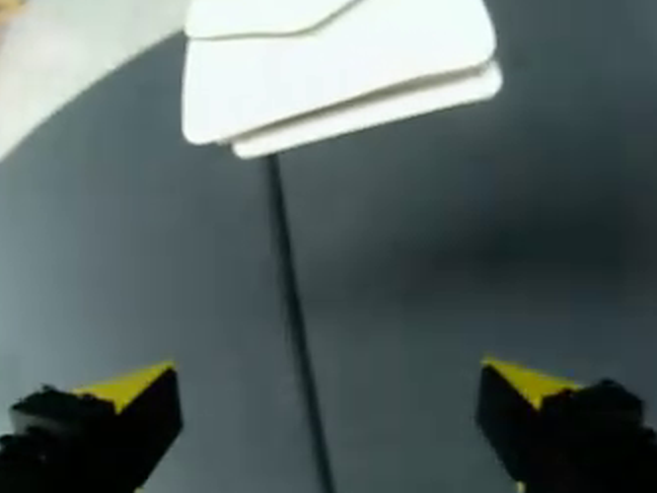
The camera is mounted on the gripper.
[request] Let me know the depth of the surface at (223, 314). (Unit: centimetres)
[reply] ~33.8 cm
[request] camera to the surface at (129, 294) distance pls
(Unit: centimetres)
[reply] ~39.1 cm
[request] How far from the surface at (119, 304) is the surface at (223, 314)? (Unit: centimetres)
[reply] ~14.8 cm
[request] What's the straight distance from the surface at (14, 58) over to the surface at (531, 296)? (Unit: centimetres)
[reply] ~311.3 cm
